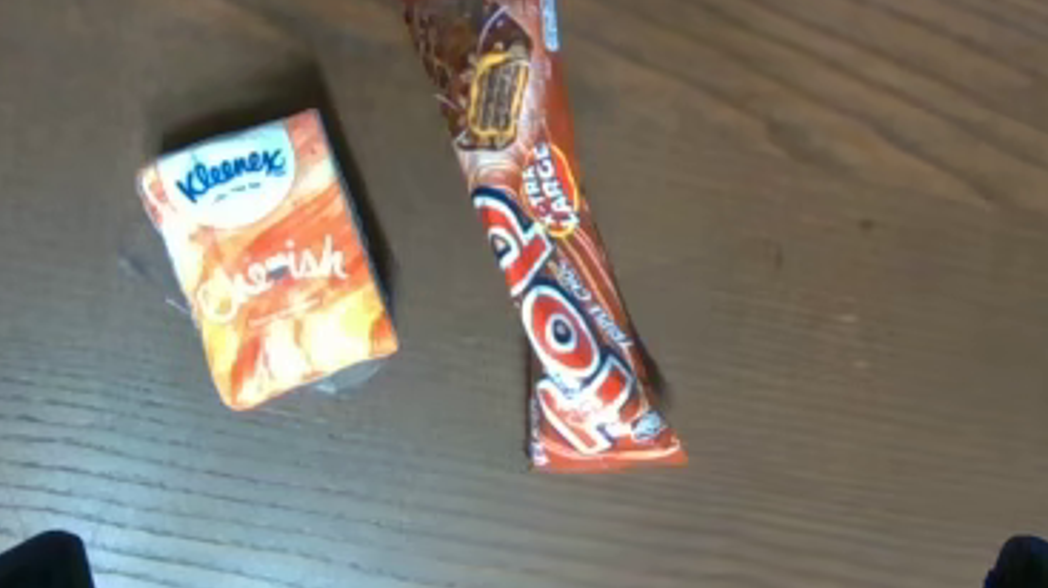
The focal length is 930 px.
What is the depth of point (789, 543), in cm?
34.7
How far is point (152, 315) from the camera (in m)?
0.28
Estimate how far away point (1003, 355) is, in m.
0.37
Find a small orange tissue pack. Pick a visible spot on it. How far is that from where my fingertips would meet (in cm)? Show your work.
Where the fingertips would meet: pixel (526, 587), depth ≈ 9.5 cm
Small orange tissue pack: pixel (247, 198), depth ≈ 25.6 cm
Forward = object depth - fingertip depth = 25.6 - 9.5 = 16.1 cm
Right of the fingertips ≈ -7.9 cm
Down from the fingertips ≈ -5.1 cm
Straight-line distance = √(forward² + right² + down²) = √(16.1² + (-7.9)² + (-5.1)²) = 18.6 cm
